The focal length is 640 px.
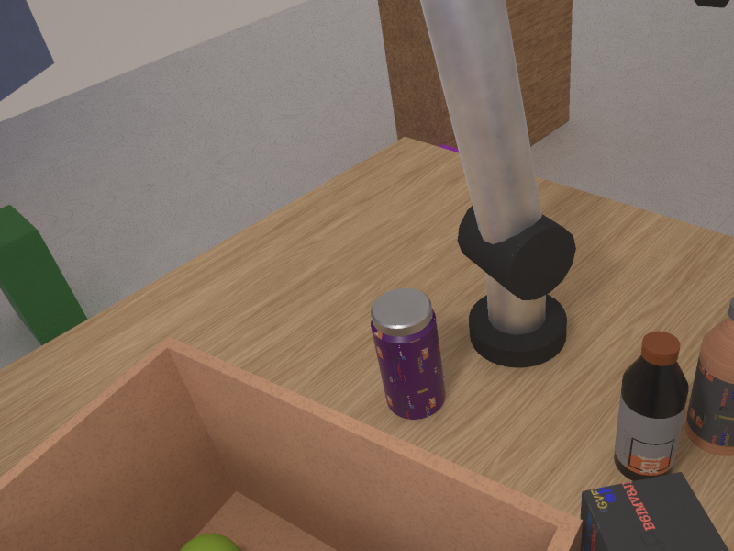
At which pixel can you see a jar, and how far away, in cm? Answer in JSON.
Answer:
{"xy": [408, 353], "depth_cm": 67.4}

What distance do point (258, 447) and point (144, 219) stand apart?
2.351 meters

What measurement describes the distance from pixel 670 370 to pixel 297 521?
1.247 feet

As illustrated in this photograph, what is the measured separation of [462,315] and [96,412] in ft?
1.629

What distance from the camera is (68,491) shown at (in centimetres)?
52.4

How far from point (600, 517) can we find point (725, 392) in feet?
0.969

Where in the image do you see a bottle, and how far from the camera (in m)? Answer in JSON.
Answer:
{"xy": [650, 410], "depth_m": 0.571}

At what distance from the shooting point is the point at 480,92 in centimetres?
58.0

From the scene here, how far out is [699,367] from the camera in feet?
2.022

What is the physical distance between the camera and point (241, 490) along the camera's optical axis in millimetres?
691

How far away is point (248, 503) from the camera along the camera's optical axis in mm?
688

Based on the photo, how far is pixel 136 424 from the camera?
0.565 metres

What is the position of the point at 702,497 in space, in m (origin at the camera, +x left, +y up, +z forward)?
(-0.320, -0.211, 0.615)

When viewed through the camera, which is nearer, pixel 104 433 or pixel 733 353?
pixel 104 433

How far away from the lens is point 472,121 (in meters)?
0.603

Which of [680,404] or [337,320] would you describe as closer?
[680,404]

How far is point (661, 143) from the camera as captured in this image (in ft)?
8.382

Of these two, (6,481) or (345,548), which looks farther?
(345,548)

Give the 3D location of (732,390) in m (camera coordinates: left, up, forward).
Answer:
(-0.336, -0.106, 0.591)
